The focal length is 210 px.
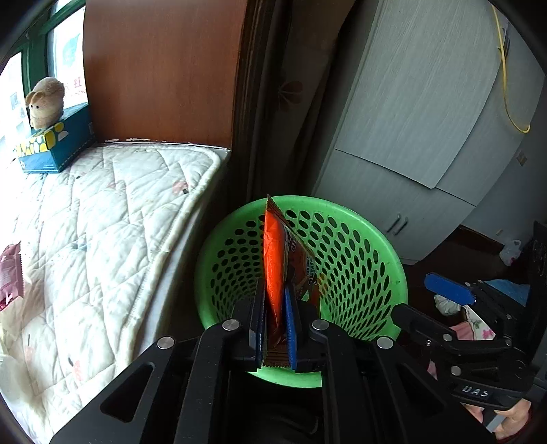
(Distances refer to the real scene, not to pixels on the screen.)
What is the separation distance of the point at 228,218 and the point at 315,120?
464 millimetres

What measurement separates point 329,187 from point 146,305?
567mm

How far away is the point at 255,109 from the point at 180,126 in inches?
4.96

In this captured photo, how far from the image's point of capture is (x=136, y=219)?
192 millimetres

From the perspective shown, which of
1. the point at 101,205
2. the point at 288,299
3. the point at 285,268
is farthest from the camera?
the point at 101,205

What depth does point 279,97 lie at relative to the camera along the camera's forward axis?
0.48 m

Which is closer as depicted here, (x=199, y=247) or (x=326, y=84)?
(x=199, y=247)

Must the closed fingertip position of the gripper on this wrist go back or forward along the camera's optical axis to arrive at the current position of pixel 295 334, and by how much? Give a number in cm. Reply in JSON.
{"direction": "back", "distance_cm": 5.6}

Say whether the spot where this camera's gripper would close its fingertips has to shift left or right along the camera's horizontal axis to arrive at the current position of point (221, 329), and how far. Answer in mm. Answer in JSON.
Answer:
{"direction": "left", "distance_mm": 20}

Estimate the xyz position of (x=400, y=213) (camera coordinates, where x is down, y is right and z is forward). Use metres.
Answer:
(-0.066, 0.449, 0.644)

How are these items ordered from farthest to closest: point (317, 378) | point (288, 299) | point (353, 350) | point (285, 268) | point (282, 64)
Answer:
point (282, 64) → point (317, 378) → point (285, 268) → point (288, 299) → point (353, 350)

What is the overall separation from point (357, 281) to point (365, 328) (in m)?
0.09

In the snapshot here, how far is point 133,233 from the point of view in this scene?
18.1 cm

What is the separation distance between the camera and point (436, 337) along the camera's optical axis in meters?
0.09

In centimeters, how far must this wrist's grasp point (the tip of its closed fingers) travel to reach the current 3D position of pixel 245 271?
24.9

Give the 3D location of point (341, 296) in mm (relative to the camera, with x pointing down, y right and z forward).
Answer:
(128, 136, 388)

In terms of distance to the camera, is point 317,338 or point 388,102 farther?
point 388,102

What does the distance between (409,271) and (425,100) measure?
831mm

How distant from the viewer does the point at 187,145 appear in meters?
0.28

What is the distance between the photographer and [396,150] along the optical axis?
1.505ft

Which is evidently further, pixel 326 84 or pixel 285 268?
pixel 326 84

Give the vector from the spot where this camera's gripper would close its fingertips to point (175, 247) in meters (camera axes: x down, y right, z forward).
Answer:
(-0.020, -0.094, 0.058)

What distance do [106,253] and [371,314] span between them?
1.129 feet

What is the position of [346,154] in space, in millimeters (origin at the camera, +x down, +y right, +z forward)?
(-205, 196, 508)

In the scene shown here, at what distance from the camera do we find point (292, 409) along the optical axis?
10.66 inches

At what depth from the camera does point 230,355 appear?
0.219ft

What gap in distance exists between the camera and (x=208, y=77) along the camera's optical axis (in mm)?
209
